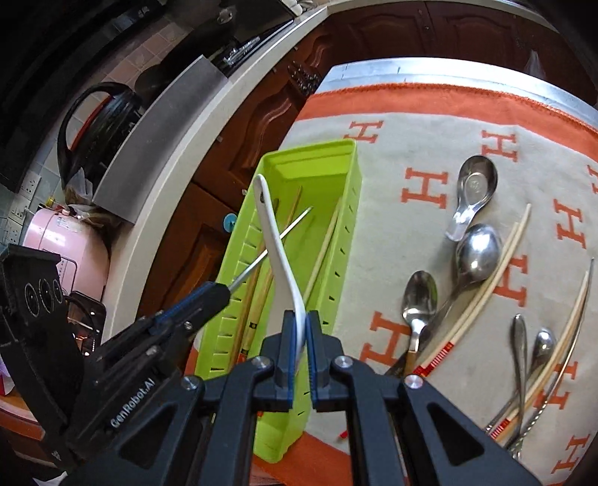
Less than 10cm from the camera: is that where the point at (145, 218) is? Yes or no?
No.
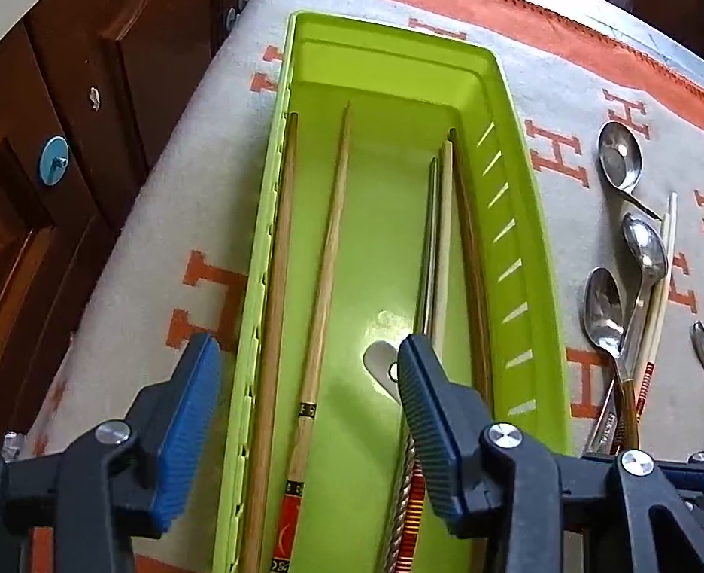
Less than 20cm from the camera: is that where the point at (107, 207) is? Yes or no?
No.
